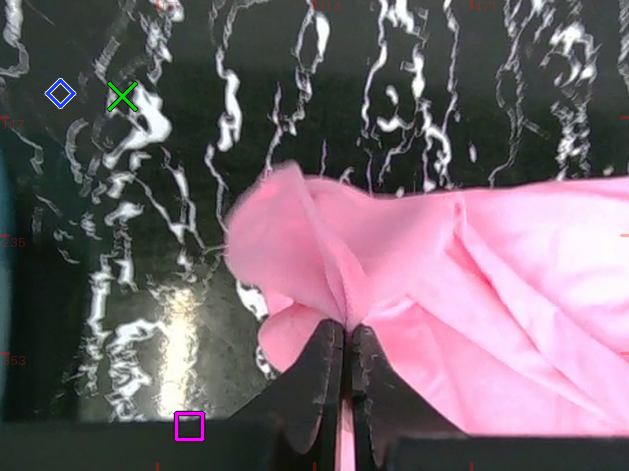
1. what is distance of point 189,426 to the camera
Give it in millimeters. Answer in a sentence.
In this image, the depth of point 189,426 is roughly 35 millimetres.
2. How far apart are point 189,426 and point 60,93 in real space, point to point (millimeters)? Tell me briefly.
The straight-line distance between point 189,426 and point 60,93 is 377 millimetres.
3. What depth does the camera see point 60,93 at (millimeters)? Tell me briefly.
From the lens, point 60,93 is about 363 millimetres away.
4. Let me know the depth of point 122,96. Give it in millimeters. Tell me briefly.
The camera's distance to point 122,96 comes out to 364 millimetres.
